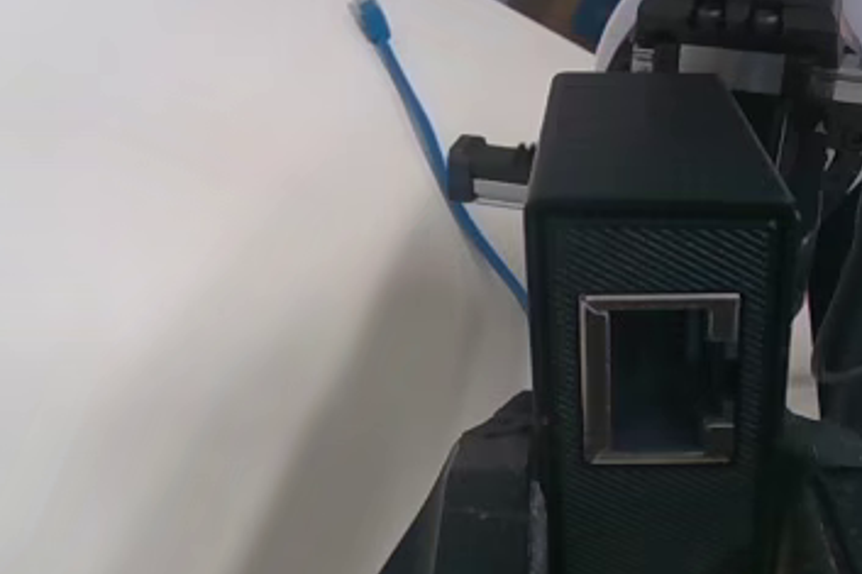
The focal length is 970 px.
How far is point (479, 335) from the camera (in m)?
0.343
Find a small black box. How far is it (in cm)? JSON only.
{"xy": [660, 211], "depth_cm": 7.7}
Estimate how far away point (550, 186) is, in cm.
7.9
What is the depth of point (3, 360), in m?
0.238
